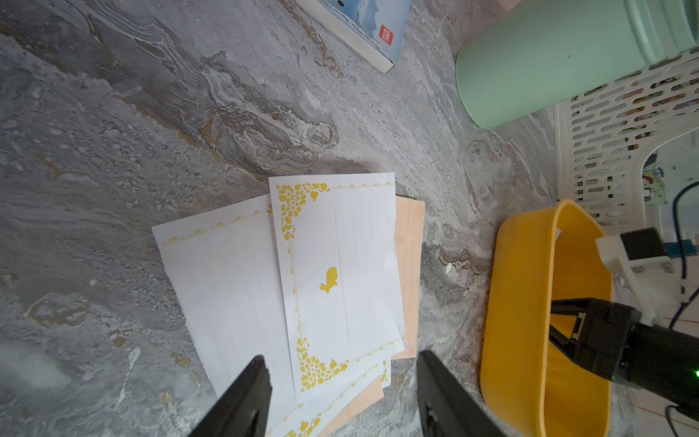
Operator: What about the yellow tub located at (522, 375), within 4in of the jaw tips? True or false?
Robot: false
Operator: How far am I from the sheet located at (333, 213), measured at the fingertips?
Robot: about 4.2in
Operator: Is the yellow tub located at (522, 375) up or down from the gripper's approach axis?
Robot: down
